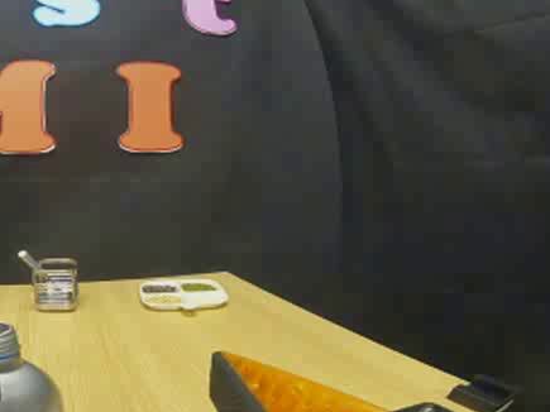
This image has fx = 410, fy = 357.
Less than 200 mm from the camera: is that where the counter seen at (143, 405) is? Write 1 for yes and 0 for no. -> 0
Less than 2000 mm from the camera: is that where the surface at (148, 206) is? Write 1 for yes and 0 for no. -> 1
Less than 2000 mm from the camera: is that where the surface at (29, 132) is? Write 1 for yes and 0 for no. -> 1
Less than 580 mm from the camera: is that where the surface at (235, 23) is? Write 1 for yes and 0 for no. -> 0
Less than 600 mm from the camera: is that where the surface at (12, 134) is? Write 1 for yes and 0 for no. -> 0
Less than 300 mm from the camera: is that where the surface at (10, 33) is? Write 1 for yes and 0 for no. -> 0
